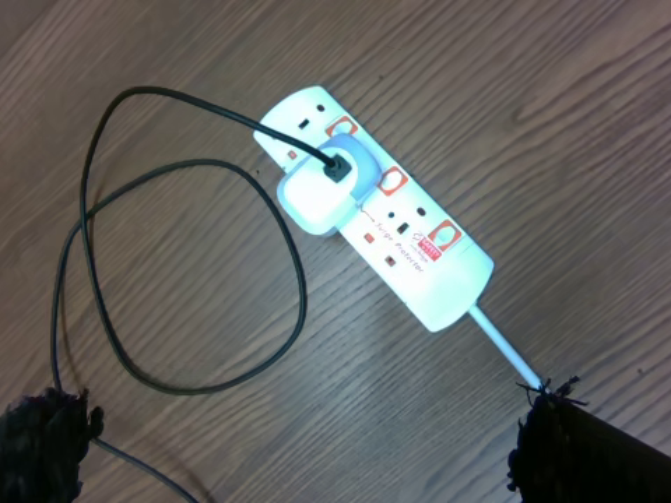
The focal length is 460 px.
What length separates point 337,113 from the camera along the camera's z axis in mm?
343

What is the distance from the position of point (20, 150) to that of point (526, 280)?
466 mm

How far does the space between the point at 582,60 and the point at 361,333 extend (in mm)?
257

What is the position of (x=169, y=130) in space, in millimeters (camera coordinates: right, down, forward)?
(-146, -107, 391)

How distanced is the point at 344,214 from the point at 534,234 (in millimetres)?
140

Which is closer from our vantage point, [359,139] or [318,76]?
[359,139]

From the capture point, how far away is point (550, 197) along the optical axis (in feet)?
1.098

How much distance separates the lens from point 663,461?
0.223 ft

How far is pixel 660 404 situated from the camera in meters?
0.317

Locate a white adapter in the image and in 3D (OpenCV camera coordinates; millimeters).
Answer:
(320, 194), at (-10, -38, 304)

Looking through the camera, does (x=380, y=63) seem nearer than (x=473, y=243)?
No

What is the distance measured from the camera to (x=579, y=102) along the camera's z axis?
1.098ft

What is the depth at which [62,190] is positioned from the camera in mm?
408

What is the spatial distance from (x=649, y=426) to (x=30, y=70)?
59.9cm

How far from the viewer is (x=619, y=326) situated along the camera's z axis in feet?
1.059

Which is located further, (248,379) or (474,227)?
(248,379)

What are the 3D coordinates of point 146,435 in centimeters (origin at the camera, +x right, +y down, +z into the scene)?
(-16.3, 15.8, 37.9)

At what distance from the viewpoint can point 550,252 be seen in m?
0.333
